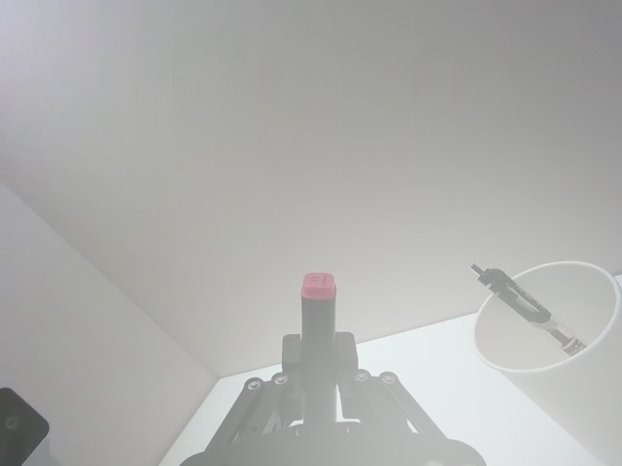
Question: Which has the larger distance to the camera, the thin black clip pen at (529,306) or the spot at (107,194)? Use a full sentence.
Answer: Between the spot at (107,194) and the thin black clip pen at (529,306), the one that lies farther from the camera is the spot at (107,194).

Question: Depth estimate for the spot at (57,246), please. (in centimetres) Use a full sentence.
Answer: The range from the camera to the spot at (57,246) is 82.3 cm.

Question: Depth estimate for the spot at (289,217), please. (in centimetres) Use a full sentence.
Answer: The distance from the camera to the spot at (289,217) comes out to 50.7 cm.

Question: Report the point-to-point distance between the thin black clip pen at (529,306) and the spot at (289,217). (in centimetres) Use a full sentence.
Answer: The estimated distance from the spot at (289,217) to the thin black clip pen at (529,306) is 30.9 cm.

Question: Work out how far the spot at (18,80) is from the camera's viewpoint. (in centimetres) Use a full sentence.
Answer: The distance from the camera to the spot at (18,80) is 57.5 cm.

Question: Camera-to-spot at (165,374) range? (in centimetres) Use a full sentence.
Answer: The distance between the lens and the spot at (165,374) is 86.6 cm.

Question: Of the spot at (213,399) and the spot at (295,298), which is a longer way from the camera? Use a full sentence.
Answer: Of the pair the spot at (213,399) and the spot at (295,298), the one farther out is the spot at (213,399).

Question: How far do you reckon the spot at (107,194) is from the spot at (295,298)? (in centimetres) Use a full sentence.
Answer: The spot at (107,194) and the spot at (295,298) are 37.2 cm apart.

